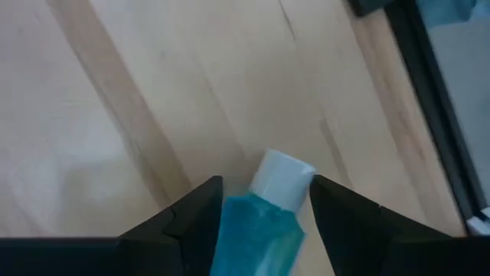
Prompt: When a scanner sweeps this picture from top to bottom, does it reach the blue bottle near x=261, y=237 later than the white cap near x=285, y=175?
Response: yes

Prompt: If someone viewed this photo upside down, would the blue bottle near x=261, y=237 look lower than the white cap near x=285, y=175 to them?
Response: no

